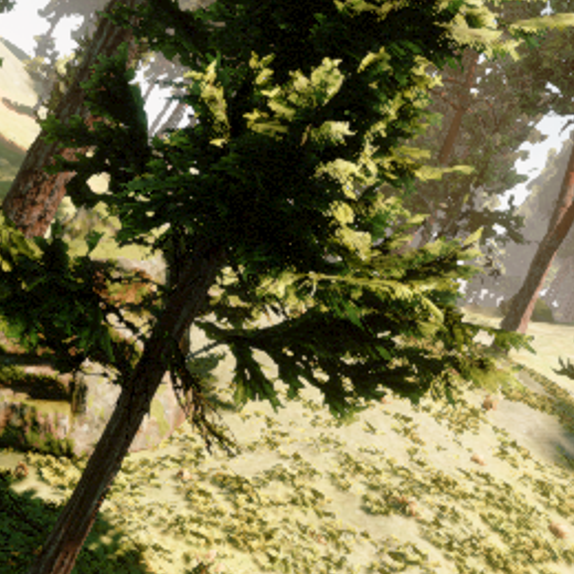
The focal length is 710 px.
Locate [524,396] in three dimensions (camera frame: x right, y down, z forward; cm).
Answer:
(769, 344, 2753)

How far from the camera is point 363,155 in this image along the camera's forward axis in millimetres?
7476

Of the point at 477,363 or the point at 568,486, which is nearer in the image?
the point at 477,363

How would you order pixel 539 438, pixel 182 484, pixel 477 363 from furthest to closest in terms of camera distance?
pixel 539 438 → pixel 182 484 → pixel 477 363

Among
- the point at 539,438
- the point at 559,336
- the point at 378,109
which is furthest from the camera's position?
the point at 559,336

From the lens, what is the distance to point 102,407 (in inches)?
707

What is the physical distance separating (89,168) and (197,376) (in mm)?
13163

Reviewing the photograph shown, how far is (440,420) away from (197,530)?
31.8 ft

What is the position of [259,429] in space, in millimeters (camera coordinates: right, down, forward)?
(-967, 3805, 20680)

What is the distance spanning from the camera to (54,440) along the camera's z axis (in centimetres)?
1723

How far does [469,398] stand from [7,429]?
49.3 feet

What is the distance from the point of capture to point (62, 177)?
794 inches

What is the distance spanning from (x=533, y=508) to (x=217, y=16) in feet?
53.8

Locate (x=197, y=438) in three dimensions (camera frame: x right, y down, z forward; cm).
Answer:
(-255, 394, 1964)

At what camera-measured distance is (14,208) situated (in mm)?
19806

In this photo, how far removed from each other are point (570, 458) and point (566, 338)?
73.5 ft

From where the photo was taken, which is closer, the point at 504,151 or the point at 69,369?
the point at 69,369

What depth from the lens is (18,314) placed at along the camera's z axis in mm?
8398

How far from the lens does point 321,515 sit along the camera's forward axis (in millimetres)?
17622

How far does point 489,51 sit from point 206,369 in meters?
17.9

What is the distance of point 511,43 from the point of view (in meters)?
7.84

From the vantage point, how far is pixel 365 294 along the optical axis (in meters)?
11.4

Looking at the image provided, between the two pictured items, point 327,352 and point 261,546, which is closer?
point 327,352
